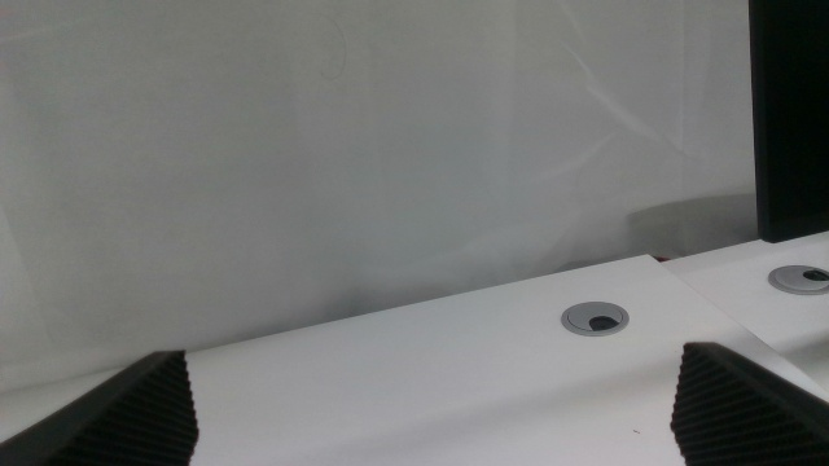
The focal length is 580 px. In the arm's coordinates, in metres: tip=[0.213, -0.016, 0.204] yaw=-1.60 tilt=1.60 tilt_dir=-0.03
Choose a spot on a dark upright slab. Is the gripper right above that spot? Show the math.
Dark upright slab: pixel (790, 117)
Spot straight below the gripper: below the picture
Offset right in the picture ~ 0.245 m
Offset up in the picture ~ 0.303 m
Picture right, in the arm's axes = (cos(yaw), sin(yaw)) = (cos(-1.60), sin(-1.60)) = (-0.029, -1.000)
Picture up, in the arm's axes = (-sin(yaw), cos(yaw)) = (1.000, -0.029)
Move = offset right * picture right + offset up * picture up = 0.245 * (-0.029, -1.000) + 0.303 * (1.000, -0.029) = (0.296, -0.254) m
Target = tip + move = (0.213, -0.016) + (0.296, -0.254) = (0.509, -0.270) m
Length of the move = sqrt(0.296**2 + (-0.254)**2) = 0.390 m
Lined up (within 0.02 m)? 0.390 >= 0.02, so no
